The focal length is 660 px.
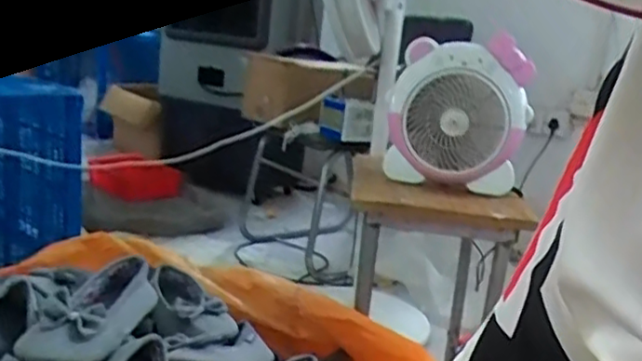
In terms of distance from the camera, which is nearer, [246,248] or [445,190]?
[445,190]

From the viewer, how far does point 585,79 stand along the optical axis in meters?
2.151

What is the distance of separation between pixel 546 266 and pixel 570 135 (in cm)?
190.8

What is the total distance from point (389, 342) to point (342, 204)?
4.656ft

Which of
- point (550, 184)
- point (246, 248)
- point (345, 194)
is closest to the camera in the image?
point (550, 184)

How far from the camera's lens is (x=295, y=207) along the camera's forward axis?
275.0cm

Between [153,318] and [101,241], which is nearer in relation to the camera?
[153,318]

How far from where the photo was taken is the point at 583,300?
0.861 ft

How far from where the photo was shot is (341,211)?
8.084ft

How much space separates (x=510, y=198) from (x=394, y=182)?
208mm

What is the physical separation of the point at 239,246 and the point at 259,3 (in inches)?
32.40

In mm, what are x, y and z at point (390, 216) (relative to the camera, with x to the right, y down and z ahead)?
(117, 60, 1108)

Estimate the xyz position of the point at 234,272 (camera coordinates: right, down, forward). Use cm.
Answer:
(-18.6, 19.5, 140.6)

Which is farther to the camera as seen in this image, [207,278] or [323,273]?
[323,273]

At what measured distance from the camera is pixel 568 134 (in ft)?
6.844

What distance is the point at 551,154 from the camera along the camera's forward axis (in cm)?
204.7

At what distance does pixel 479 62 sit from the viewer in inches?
44.84

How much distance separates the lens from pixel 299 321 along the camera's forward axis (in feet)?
4.032

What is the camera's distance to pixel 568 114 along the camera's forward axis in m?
2.088

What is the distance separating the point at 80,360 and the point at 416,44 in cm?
77.6

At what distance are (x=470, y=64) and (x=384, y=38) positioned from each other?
1.209 feet

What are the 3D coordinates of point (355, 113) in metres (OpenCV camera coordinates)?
(0.097, -0.185, 1.837)

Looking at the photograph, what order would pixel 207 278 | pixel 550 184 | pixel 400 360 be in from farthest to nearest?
pixel 550 184 → pixel 207 278 → pixel 400 360
